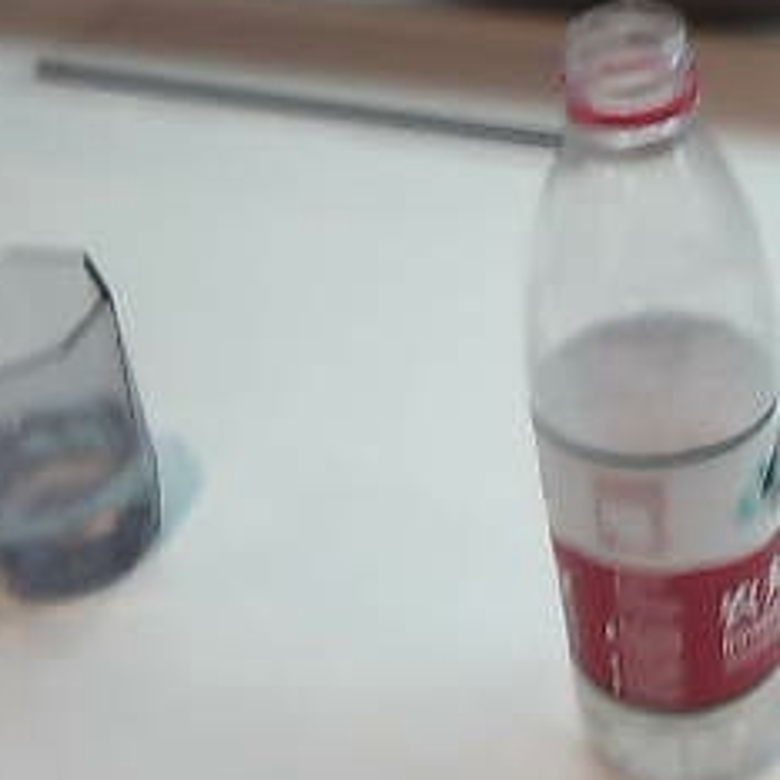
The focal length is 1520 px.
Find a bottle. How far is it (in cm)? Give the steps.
Pixel: (651, 296)
Opposite edges: (532, 401), (776, 392)
Size in the image = √((776 − 532)² + (401 − 392)²) = 244 px
Real size ≈ 6.1 cm
Depth = focal length × real size ÷ size in the image = 1520 × 6.1 ÷ 244 = 38.0 cm
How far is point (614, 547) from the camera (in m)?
0.398
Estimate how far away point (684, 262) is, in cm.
35.2
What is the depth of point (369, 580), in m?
0.541
